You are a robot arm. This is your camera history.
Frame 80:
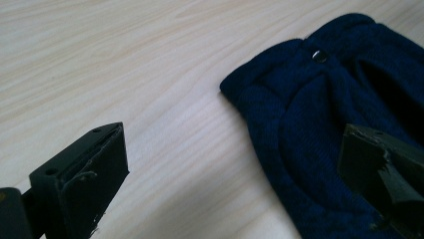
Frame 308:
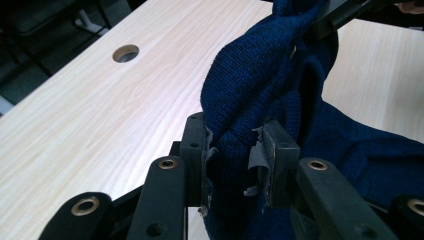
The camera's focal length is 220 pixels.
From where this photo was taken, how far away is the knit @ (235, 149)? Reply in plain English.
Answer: The knit @ (235, 149) has a depth from the camera of 8.9 cm.
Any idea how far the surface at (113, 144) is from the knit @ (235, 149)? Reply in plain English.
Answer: The estimated distance from the knit @ (235, 149) to the surface at (113, 144) is 25.1 cm.
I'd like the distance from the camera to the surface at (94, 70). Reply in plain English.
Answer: The surface at (94, 70) has a depth from the camera of 38.3 cm.
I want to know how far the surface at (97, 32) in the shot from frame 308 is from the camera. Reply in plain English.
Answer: The surface at (97, 32) in the shot from frame 308 sits 166.1 cm from the camera.
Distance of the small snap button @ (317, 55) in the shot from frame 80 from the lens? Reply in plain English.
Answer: The distance from the camera to the small snap button @ (317, 55) in the shot from frame 80 is 17.6 cm.
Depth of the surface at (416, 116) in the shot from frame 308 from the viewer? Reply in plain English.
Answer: The z-distance from the camera to the surface at (416, 116) in the shot from frame 308 is 27.8 cm.
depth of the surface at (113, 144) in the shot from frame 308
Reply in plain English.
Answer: The scene depth at the surface at (113, 144) in the shot from frame 308 is 29.4 cm.
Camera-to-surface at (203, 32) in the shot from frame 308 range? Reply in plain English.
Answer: The camera sees the surface at (203, 32) in the shot from frame 308 at a depth of 41.4 cm.
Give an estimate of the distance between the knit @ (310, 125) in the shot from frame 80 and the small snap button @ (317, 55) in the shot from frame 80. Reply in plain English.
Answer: A straight line from the knit @ (310, 125) in the shot from frame 80 to the small snap button @ (317, 55) in the shot from frame 80 would be 6.8 cm long.
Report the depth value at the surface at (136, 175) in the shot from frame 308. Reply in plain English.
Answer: The distance from the camera to the surface at (136, 175) in the shot from frame 308 is 26.6 cm.
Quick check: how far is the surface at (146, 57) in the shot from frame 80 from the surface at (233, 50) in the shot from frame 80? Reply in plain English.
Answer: A straight line from the surface at (146, 57) in the shot from frame 80 to the surface at (233, 50) in the shot from frame 80 would be 7.9 cm long.
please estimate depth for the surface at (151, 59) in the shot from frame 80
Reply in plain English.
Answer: The scene depth at the surface at (151, 59) in the shot from frame 80 is 18.8 cm.
